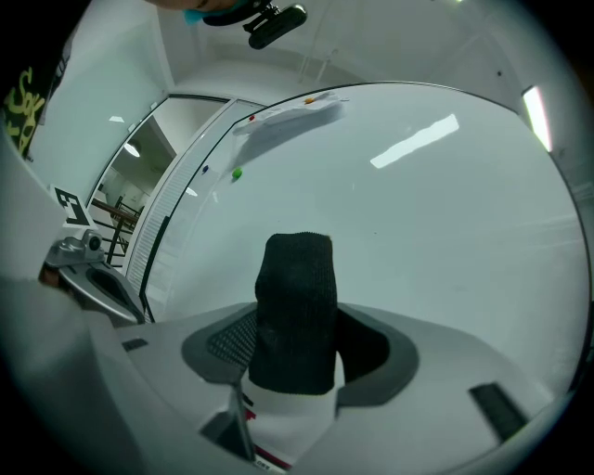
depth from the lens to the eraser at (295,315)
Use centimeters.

About 7.1 centimeters.

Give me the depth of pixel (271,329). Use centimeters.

About 7.4 centimeters.

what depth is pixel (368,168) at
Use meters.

About 0.152 meters.

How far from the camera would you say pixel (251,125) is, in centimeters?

About 28.3 centimeters.

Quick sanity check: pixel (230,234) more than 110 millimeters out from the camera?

Yes.

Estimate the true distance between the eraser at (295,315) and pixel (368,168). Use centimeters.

About 17.5 centimeters.

